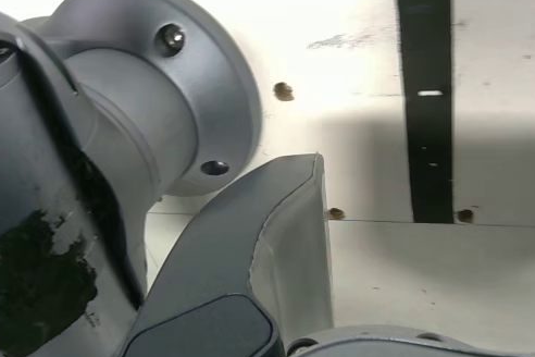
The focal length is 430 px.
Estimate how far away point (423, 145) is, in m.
0.186
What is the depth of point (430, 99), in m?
0.173
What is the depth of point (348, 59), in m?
0.171
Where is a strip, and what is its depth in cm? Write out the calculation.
Location: (422, 78)
Edges: (402, 80), (451, 79)
Size in the image = sqrt((451 - 402)^2 + (80 - 79)^2) = 49 px
Actual size ≈ 1.9 cm
Depth = focal length * actual size / size in the image = 430 * 1.9 / 49 = 16.7 cm
